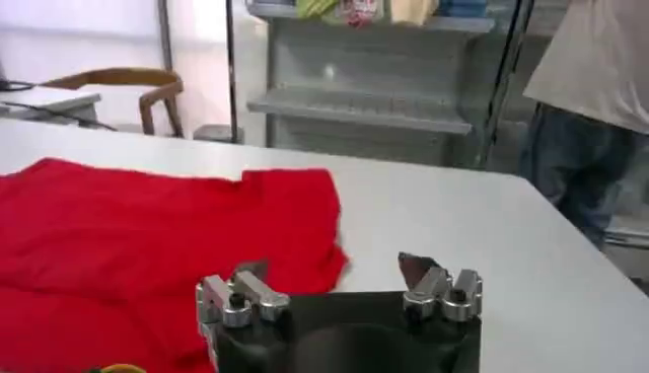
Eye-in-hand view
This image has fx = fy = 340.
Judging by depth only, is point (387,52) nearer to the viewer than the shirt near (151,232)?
No
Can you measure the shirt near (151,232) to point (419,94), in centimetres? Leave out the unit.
145.0
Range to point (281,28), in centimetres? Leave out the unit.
157.1
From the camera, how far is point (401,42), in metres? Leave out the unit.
1.508
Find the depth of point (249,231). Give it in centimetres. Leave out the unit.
41.6
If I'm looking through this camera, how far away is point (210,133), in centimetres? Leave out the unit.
176.1
